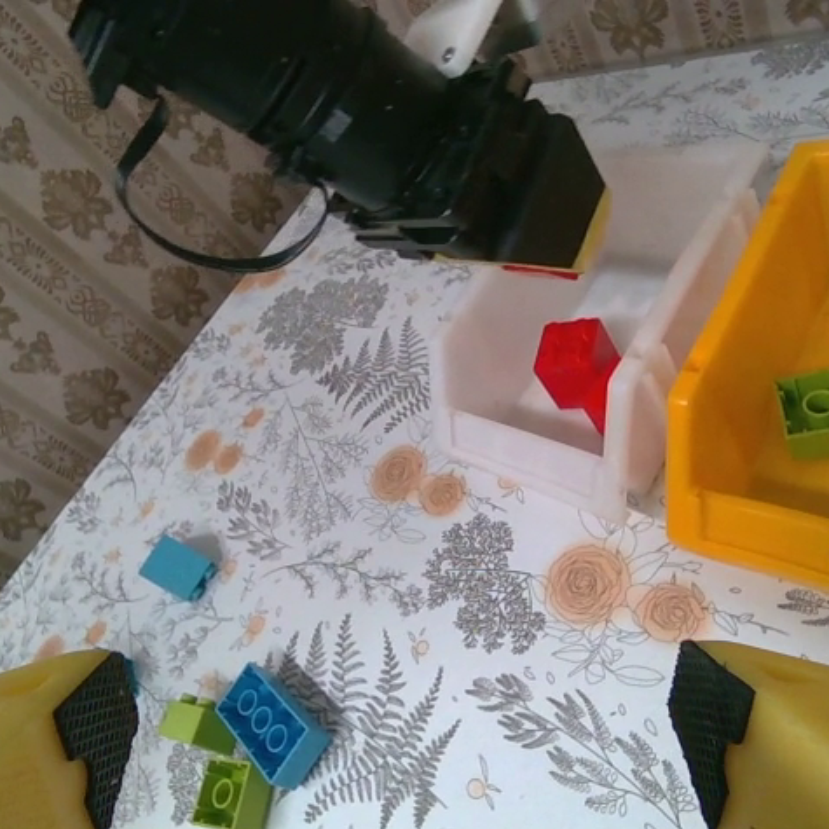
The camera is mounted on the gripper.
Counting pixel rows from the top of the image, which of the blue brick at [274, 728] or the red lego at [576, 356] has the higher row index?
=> The blue brick
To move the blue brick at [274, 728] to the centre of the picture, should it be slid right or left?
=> Right
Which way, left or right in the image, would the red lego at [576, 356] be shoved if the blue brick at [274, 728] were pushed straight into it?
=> Right
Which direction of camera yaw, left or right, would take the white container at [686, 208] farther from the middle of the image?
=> Left
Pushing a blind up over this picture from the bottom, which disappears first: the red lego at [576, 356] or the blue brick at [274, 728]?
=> The blue brick
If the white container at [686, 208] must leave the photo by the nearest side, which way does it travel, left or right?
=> Right
